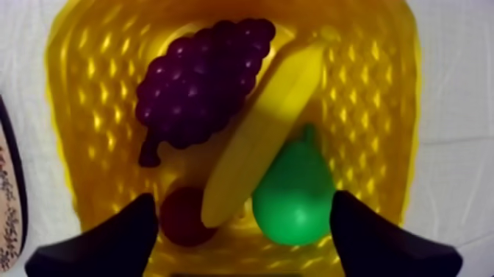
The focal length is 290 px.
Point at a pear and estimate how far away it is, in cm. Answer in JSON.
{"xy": [294, 200], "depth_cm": 18.7}
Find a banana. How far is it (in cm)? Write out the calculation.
Pixel: (257, 140)
Edges: (204, 224), (315, 39)
Span in the image = sqrt((315 - 204)^2 + (224 - 39)^2) = 216 px
True span: about 14.7 cm
Depth = focal length * true span / span in the image = 290 * 14.7 / 216 = 19.7 cm
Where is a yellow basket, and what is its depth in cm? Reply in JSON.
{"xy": [73, 110], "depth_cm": 11.4}
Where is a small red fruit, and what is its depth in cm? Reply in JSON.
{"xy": [184, 218], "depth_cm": 19.9}
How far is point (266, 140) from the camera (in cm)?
18.9
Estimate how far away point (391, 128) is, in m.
0.156
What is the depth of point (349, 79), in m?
0.187
